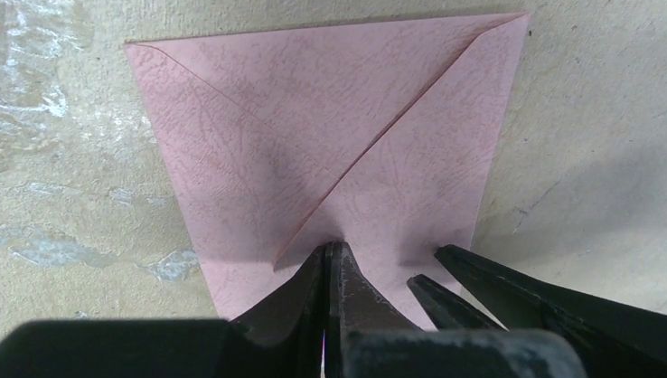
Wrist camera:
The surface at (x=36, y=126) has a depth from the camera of 104 mm.
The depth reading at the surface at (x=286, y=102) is 112 mm.
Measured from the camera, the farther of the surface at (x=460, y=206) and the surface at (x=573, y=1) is the surface at (x=460, y=206).
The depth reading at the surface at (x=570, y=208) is 170 mm.
